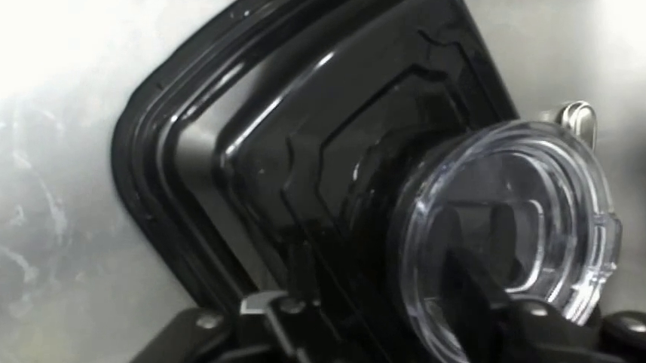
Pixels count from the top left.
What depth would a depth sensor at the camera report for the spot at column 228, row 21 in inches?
7.8 inches
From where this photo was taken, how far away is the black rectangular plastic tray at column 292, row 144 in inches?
6.2 inches
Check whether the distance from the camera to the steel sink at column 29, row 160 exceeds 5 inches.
yes
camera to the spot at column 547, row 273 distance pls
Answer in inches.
7.6 inches
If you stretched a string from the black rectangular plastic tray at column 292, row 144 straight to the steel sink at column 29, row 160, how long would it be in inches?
3.5 inches
